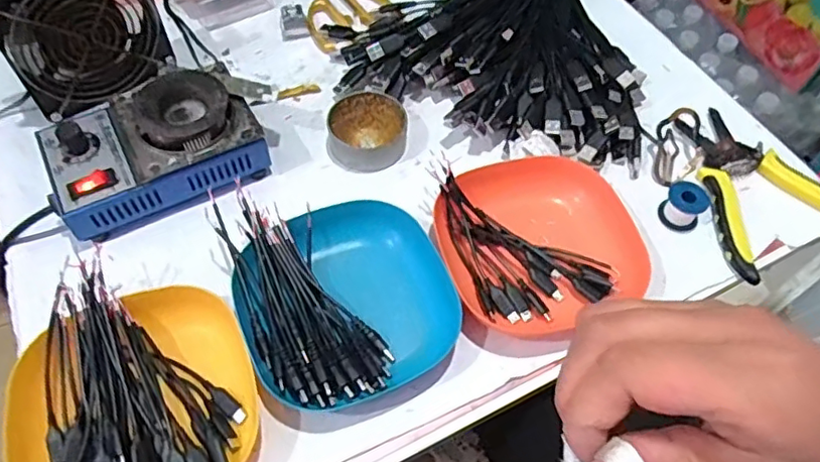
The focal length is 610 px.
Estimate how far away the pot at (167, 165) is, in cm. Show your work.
Endpoints: (49, 201), (256, 118)
Real size: about 17.1 cm
Size in pixels = sqrt((256 - 49)^2 + (201 - 118)^2) = 223 px
Depth = focal length * real size / size in pixels = 610 * 17.1 / 223 = 46.8 cm
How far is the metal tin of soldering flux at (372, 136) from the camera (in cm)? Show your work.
Endpoints: (367, 91), (367, 172)
Real size: about 6.8 cm
Size in pixels = 172 - 91 = 81 px
Depth = focal length * real size / size in pixels = 610 * 6.8 / 81 = 51.2 cm
